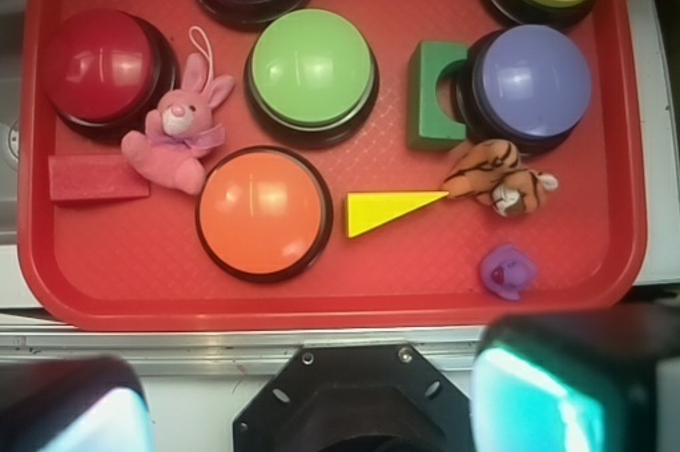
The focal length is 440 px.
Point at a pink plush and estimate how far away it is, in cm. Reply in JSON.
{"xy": [182, 134], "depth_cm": 25.2}
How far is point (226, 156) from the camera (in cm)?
28.0
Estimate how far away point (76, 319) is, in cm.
26.6
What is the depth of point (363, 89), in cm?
25.0
